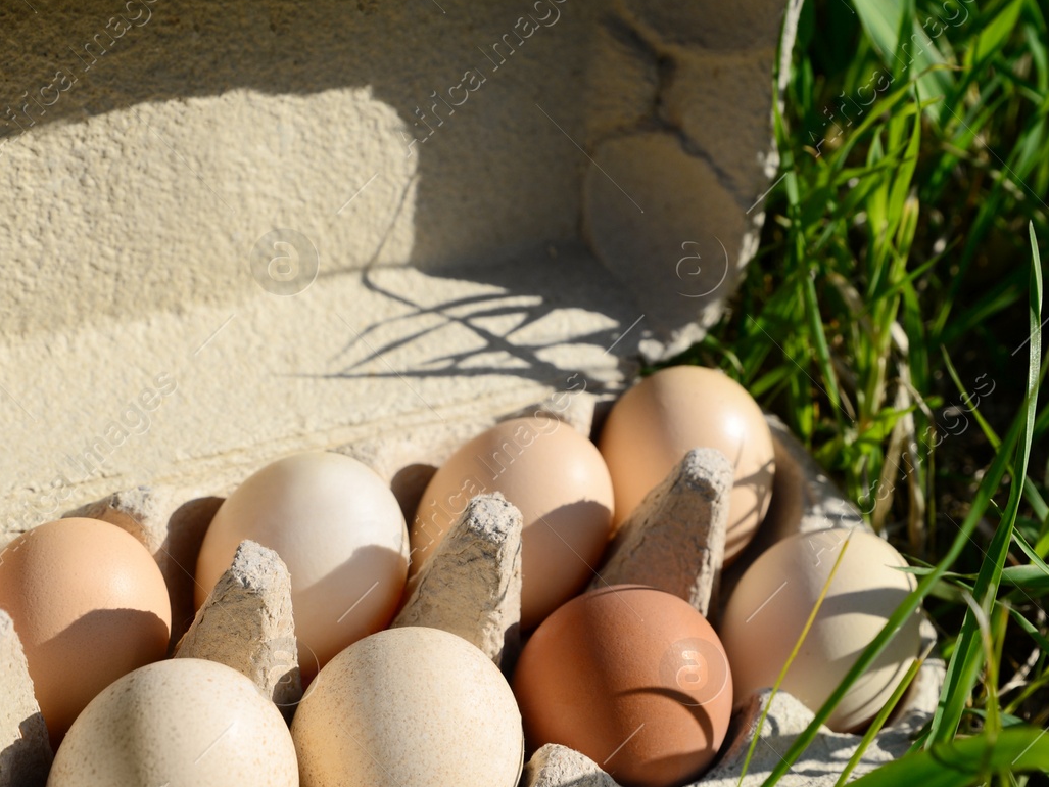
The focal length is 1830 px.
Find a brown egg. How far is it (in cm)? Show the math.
Position in the image: (78, 609)
Opposite edges: (60, 519), (96, 695)
Span in the image = √((96 − 60)² + (695 − 519)²) = 180 px
True span ≈ 3.6 cm
Distance = focal length × true span ÷ span in the image = 1830 × 3.6 ÷ 180 = 36.6 cm
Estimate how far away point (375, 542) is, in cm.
39.3
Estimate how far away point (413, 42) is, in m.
0.44
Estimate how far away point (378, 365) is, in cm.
45.2
